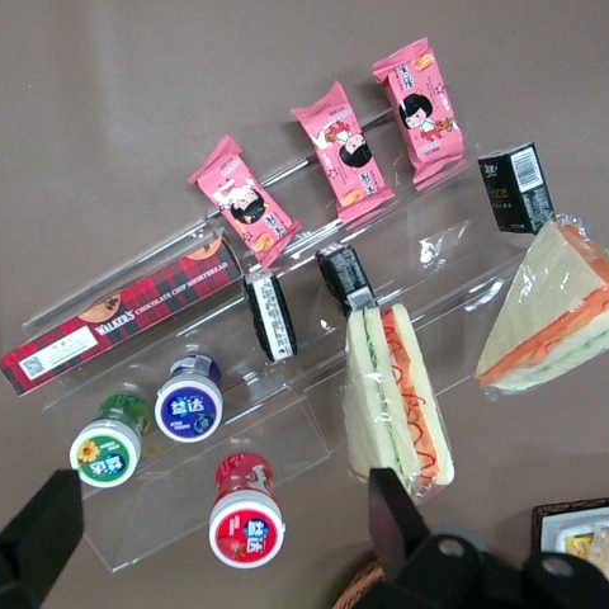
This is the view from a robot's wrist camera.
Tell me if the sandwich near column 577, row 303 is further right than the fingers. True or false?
True.

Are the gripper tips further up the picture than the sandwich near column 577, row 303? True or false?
False.

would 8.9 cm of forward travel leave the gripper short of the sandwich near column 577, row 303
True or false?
True.

